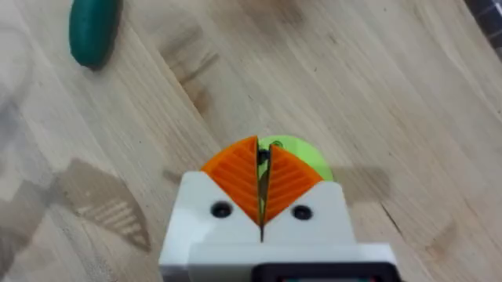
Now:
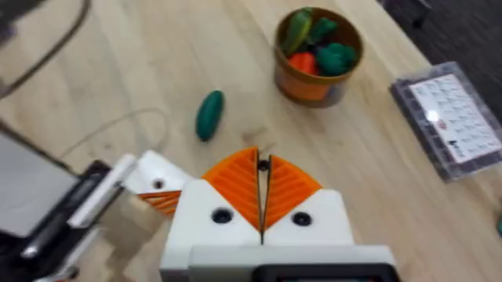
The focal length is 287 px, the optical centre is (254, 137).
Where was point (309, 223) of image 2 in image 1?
on the gripper
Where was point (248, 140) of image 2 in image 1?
[171, 56]
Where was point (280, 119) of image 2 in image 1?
[223, 11]
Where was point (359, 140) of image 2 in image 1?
[365, 28]
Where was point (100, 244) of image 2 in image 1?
out of view
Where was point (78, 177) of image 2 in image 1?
out of view
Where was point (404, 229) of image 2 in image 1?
[451, 169]
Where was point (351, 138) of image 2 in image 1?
[351, 26]
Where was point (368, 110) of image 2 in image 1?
out of view
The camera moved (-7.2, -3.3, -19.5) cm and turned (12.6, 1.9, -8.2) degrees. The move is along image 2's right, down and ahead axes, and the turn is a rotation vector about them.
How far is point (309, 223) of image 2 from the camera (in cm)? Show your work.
Match in image 1: it moves with the camera, so can't triangulate
Depth: about 13.6 cm
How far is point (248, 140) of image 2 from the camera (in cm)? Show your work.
Match in image 1: (171, 56)
Lens distortion: small
With the camera's turn undone = (171, 56) rotated by (-12.6, -1.9, 8.2) degrees = (172, 109)
Disparity in x = 172 - 248 = -76 px
Pixels from centre = 172 - 254 = -82 px
Depth = (focal length * move right - pixels from centre * move ahead) / disparity = (287 * (-7.2) - (-82) * (-19.5)) / (-76) = (-2066.4 - 1599) / (-76) = -3665.4 / (-76) = 48.2 cm
